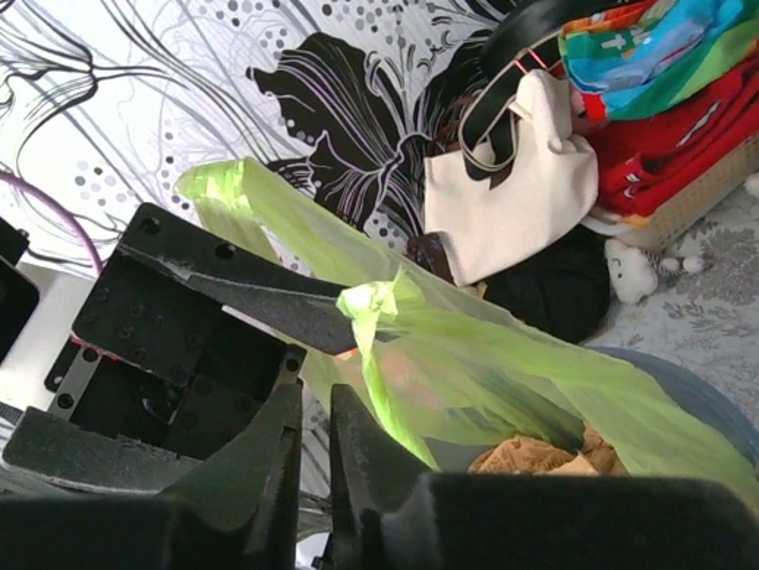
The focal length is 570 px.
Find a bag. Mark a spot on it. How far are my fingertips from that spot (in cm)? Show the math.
Where the fingertips would meet: pixel (312, 391), depth ≈ 14.9 cm
Bag: pixel (491, 224), depth ≈ 79.4 cm
Forward = object depth − fingertip depth = 79.4 − 14.9 = 64.5 cm
Right of the fingertips ≈ 24.9 cm
Down from the fingertips ≈ -15.3 cm
Straight-line distance = √(forward² + right² + down²) = √(64.5² + 24.9² + (-15.3)²) = 70.8 cm
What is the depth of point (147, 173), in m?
0.747
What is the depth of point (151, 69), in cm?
70.2
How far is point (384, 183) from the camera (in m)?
0.898
